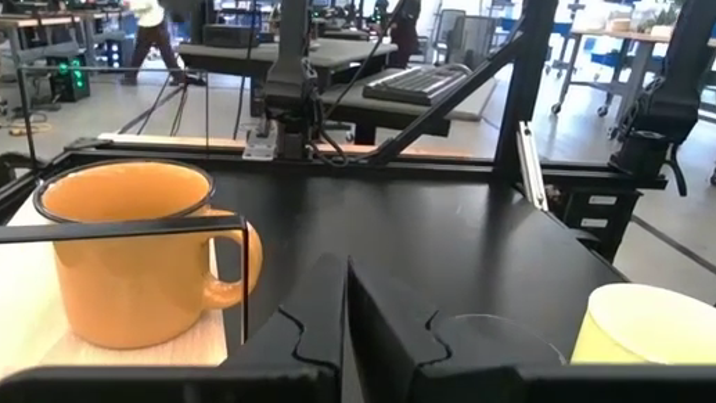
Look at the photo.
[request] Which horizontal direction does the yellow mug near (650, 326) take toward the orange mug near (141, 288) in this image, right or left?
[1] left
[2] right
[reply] [1] left
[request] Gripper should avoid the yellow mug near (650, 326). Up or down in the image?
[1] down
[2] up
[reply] [2] up
